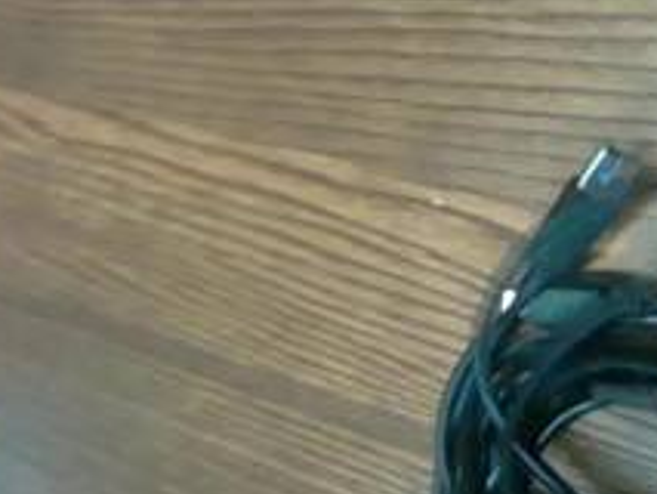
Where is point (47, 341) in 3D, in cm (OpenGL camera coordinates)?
(-10.0, -3.5, -39.7)

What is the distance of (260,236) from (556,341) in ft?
0.368

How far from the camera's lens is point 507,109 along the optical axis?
294 mm

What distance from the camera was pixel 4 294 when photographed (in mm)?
409

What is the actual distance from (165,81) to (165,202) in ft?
0.136

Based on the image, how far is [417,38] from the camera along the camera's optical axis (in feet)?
1.020

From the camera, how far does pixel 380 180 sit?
318 millimetres

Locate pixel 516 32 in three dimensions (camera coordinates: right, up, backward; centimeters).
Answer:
(5.6, 6.3, -29.2)

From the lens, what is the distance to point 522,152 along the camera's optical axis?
291 mm

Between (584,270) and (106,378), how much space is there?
18.5 cm

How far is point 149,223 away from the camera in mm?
370

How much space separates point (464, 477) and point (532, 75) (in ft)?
0.391

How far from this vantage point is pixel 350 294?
0.325 m

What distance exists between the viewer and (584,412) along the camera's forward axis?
0.904 feet

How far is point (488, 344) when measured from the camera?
0.951ft

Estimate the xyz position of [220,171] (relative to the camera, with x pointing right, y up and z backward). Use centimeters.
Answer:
(-3.4, 2.5, -35.2)

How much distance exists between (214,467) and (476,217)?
0.130m
